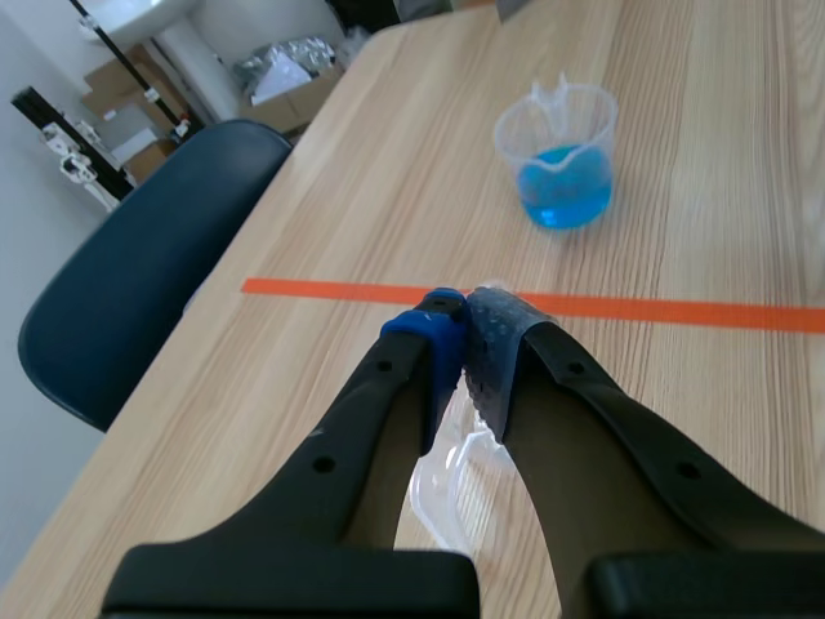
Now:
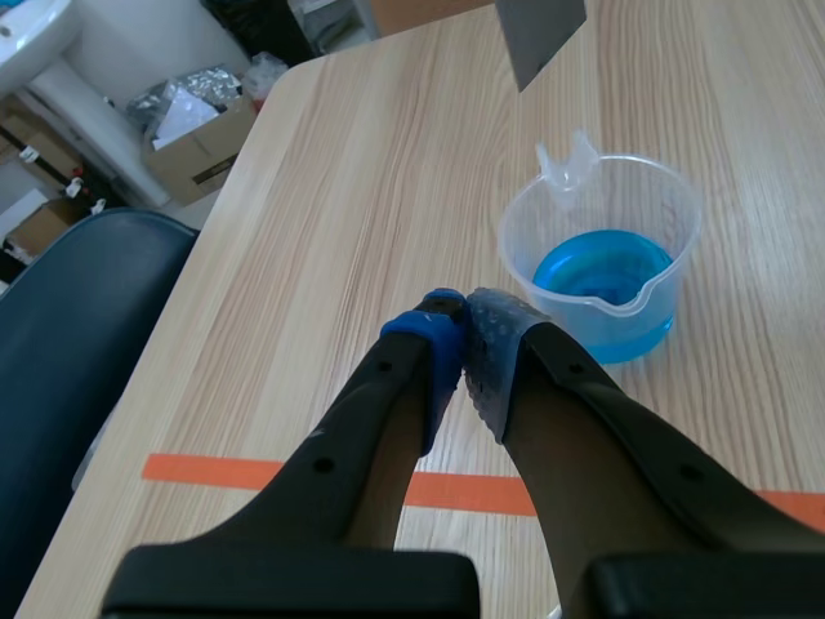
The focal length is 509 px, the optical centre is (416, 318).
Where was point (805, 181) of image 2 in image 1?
[727, 126]
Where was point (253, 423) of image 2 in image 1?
[319, 261]
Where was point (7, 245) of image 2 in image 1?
[122, 171]
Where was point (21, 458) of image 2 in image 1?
[156, 279]
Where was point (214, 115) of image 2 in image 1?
[307, 79]
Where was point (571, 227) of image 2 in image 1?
[551, 138]
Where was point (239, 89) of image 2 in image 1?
[332, 59]
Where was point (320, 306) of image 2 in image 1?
[376, 194]
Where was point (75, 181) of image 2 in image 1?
[184, 122]
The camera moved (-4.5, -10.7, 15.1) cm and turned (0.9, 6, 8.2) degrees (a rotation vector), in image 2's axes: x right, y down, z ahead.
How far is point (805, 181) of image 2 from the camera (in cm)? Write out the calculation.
In image 1: (727, 126)
Lens distortion: small
With the camera's turn undone = (727, 126) rotated by (-0.9, -6, -8.2) degrees = (629, 109)
Parallax in x = 629 - 805 = -176 px
Pixels from centre = 629 - 416 = 213 px
Depth = (focal length × move right - pixels from centre × move ahead) / parallax = (509 × (-4.5) - 213 × 15.1) / (-176) = (-2290.5 - 3216.3) / (-176) = -5506.8 / (-176) = 31.3 cm
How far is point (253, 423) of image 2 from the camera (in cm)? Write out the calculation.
In image 1: (319, 261)
Lens distortion: small
With the camera's turn undone = (319, 261) rotated by (-0.9, -6, -8.2) degrees = (256, 286)
Parallax in y = 286 - 423 = -137 px
Pixels from centre = 286 - 318 = -32 px
Depth = (focal length × move down - pixels from centre × move ahead) / parallax = (509 × (-10.7) - (-32) × 15.1) / (-137) = (-5446.3 - (-483.2)) / (-137) = -4963.1 / (-137) = 36.2 cm
